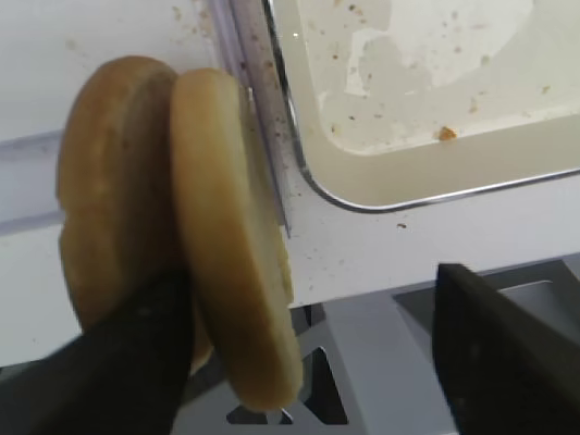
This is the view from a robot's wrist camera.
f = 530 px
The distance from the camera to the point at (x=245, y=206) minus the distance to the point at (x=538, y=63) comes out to -0.074 m.
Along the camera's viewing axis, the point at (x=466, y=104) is 0.190 m out.
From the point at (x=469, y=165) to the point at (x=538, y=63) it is 0.043 m.
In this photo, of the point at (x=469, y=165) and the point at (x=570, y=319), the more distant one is the point at (x=570, y=319).
